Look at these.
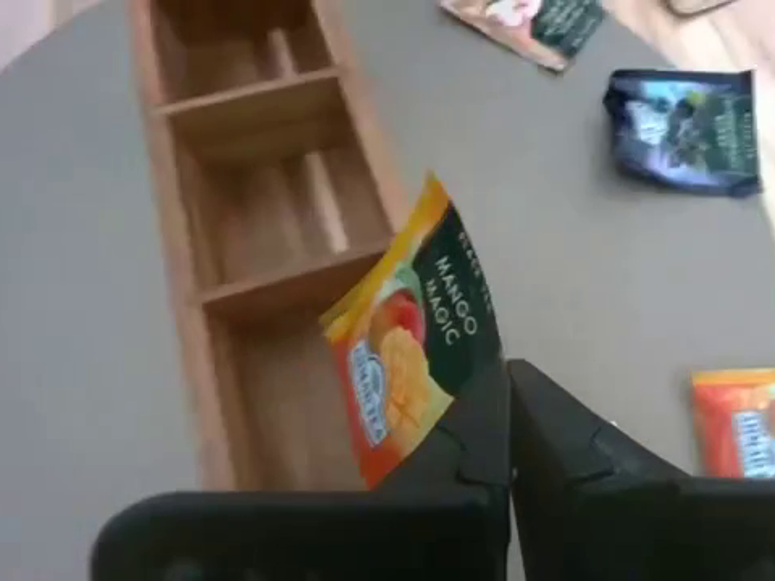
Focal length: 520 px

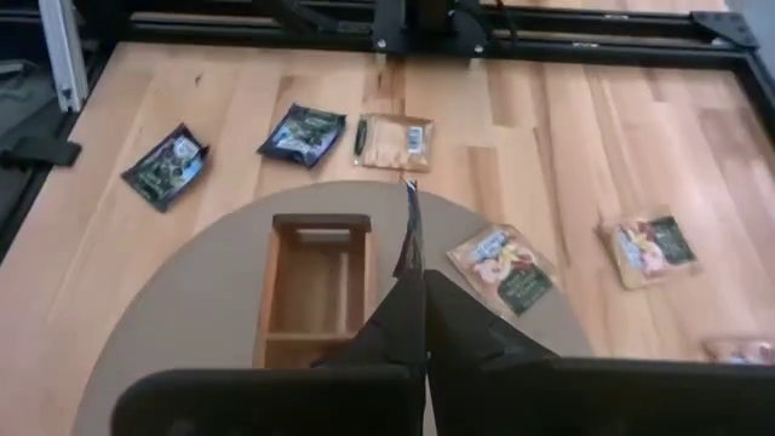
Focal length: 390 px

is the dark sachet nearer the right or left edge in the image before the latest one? Right.
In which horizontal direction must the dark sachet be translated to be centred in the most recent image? Right.
